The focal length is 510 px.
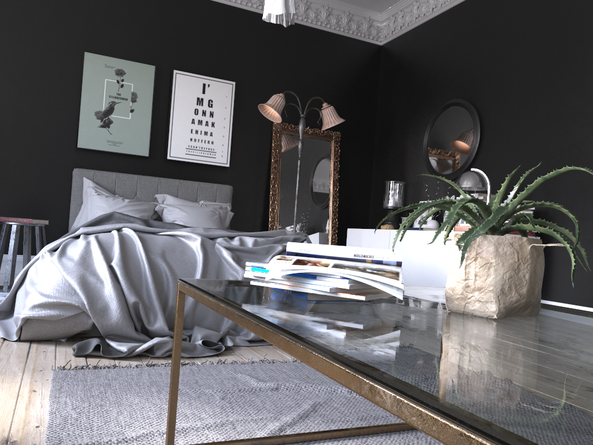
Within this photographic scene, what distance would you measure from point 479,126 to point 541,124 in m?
0.75

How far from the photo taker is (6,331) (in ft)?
10.3

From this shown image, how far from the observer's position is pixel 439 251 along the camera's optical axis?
193 inches

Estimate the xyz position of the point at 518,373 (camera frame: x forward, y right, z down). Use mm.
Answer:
(664, 287, 182)

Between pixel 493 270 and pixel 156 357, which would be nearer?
pixel 493 270

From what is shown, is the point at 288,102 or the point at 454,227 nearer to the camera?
the point at 454,227

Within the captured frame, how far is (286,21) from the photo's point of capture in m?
2.79

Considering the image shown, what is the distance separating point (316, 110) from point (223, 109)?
51.3 inches

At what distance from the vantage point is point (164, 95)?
6031 mm

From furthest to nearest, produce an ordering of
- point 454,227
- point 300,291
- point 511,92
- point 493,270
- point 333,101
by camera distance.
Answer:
point 333,101 → point 511,92 → point 454,227 → point 300,291 → point 493,270

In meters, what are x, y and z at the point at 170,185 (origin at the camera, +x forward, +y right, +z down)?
(5.92, -1.45, -0.55)

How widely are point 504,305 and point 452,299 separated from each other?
120 millimetres

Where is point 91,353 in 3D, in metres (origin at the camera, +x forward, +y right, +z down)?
(2.77, -1.11, 0.65)

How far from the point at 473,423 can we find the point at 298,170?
222 inches

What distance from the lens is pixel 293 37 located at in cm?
671

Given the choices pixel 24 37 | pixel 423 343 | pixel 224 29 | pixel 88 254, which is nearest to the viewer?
pixel 423 343

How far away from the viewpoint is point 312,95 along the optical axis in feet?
22.4

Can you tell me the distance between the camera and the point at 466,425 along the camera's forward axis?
18.6 inches

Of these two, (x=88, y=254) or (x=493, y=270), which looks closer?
(x=493, y=270)

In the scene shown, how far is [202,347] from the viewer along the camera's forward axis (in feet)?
9.89

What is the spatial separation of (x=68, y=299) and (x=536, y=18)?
4.74m

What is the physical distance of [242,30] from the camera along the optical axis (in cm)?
642

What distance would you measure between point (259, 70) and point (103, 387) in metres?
5.09
